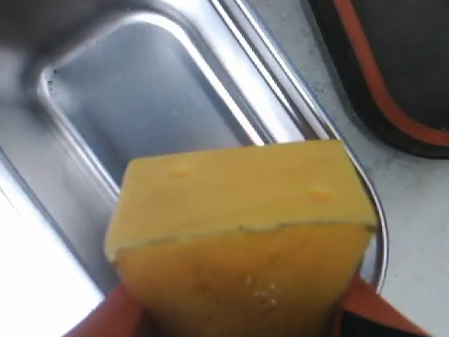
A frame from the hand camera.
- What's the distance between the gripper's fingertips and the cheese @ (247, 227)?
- 1.8 in in a straight line.
